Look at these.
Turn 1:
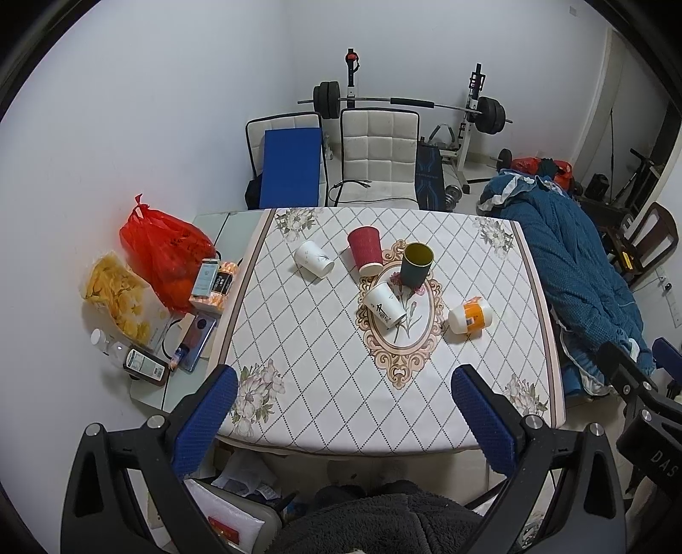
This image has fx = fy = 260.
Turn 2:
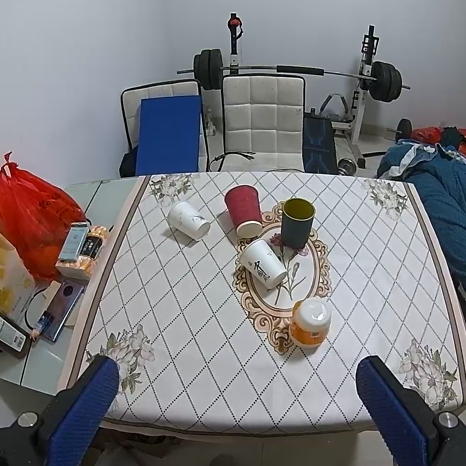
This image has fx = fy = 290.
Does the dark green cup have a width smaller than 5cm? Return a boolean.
false
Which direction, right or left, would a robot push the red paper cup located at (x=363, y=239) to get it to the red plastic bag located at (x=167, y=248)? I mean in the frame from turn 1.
left
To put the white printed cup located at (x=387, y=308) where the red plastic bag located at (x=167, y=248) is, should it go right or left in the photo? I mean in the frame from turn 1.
left
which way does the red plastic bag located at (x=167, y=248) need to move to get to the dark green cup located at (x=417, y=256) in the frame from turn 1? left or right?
right
